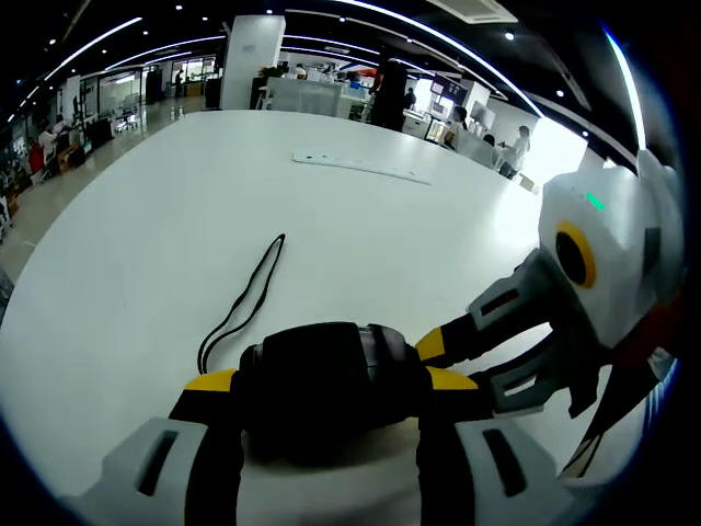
(1) Tell me the distance from the camera to the tape measure @ <329, 368>. Use a full sentence.
Solution: In this image, the depth of the tape measure @ <329, 368> is roughly 2.7 in.
(2) Can you tell how far point <319, 130> is from the camera? Use a full sentence.
Solution: The z-distance from the camera to point <319, 130> is 23.0 in.
(3) Measure the straight-line distance from point <302, 89> to the tape measure @ <329, 368>. Use a full sentence.
Solution: The vector from point <302, 89> to the tape measure @ <329, 368> has a length of 64.8 in.
(4) For the log: distance between point <319, 130> and point <335, 203>? Use a full sentence.
Solution: The vector from point <319, 130> to point <335, 203> has a length of 16.6 in.
(5) Point <532, 212> vs point <346, 78>: is the first one farther from the camera?
Solution: No.
